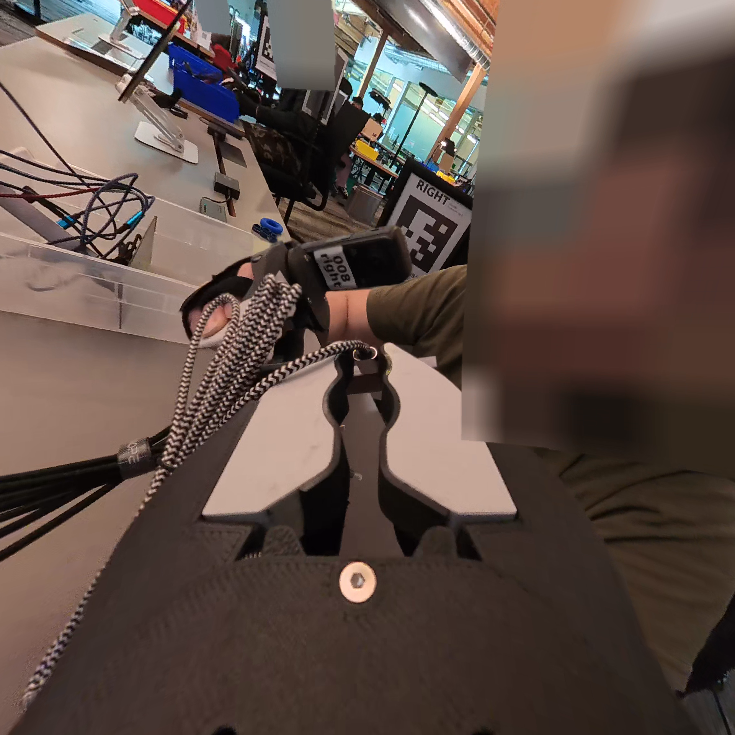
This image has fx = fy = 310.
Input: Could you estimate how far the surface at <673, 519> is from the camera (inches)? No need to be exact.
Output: 10
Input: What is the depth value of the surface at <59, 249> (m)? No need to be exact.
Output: 0.30
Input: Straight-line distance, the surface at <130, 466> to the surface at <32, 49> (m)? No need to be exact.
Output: 1.72
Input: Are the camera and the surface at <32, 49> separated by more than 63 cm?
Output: Yes.
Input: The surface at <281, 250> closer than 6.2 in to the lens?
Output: No.
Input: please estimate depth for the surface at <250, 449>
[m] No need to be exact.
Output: 0.08
